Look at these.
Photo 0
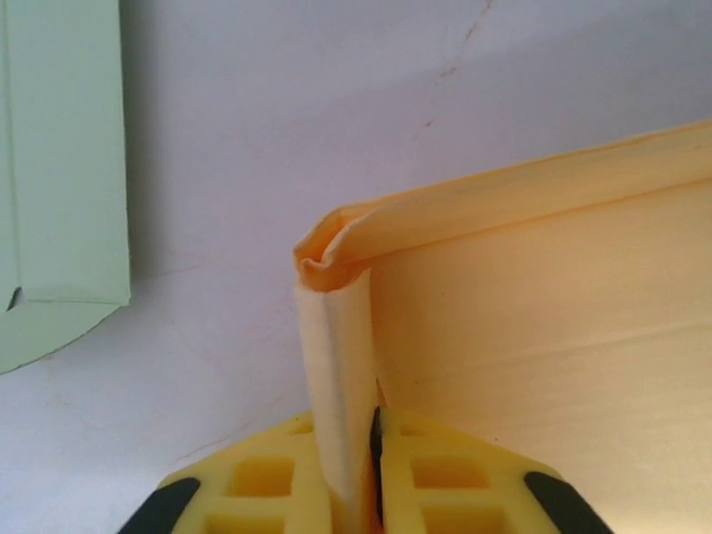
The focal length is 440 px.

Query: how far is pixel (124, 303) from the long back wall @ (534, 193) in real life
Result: about 10.3 cm
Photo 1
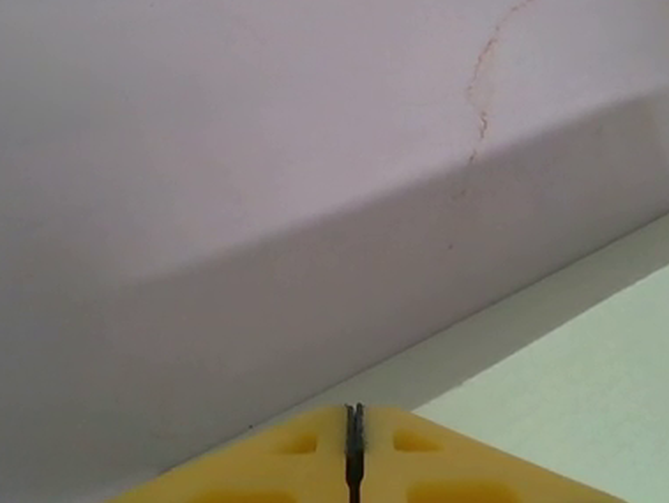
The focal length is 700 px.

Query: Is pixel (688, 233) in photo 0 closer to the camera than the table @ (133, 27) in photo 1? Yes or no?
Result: yes
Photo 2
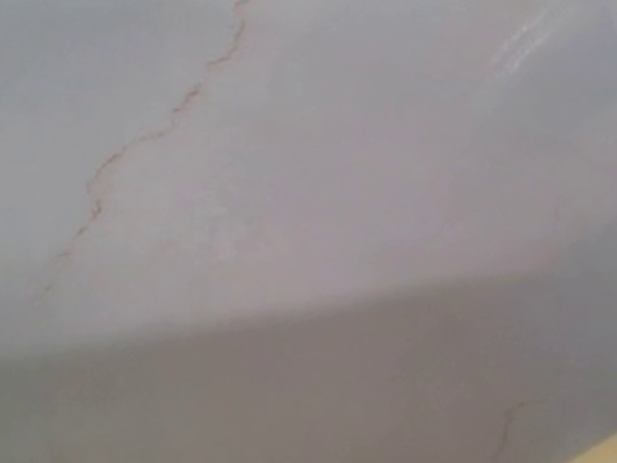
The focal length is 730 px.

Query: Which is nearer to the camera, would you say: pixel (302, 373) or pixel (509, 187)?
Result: pixel (302, 373)
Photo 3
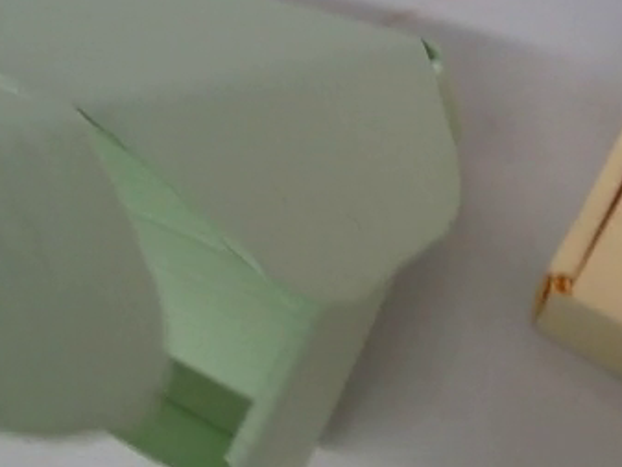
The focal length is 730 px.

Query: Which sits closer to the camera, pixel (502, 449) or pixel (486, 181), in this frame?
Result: pixel (502, 449)
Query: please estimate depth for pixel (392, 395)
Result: about 20.3 cm
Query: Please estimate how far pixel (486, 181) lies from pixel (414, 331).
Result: about 5.2 cm
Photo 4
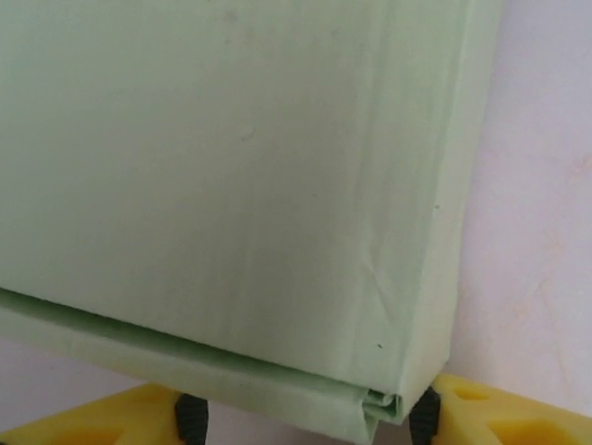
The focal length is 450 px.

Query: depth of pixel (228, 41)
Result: about 7.0 cm
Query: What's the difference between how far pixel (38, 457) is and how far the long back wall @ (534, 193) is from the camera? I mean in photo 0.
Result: about 3.1 cm
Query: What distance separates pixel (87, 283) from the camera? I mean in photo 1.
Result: about 12.5 cm
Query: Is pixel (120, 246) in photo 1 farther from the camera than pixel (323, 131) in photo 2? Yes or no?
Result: no
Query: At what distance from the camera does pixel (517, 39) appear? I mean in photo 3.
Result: about 23.8 cm
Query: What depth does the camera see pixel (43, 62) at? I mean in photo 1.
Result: about 12.4 cm
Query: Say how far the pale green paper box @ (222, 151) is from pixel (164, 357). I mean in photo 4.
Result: about 3.2 cm
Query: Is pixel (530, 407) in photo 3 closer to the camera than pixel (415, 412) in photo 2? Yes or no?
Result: yes
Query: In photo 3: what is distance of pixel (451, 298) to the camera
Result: about 21.1 cm
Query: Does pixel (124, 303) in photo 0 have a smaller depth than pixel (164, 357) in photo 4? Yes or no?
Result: no
